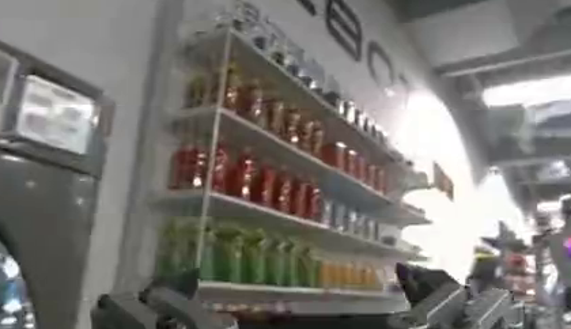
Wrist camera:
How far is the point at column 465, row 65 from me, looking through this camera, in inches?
around 212.9 in
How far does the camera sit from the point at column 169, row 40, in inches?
around 77.1 in
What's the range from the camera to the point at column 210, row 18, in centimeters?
around 214.0 cm
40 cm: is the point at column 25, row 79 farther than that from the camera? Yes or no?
yes
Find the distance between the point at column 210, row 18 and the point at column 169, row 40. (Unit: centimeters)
around 27.9 cm
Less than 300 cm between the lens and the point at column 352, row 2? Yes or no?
no
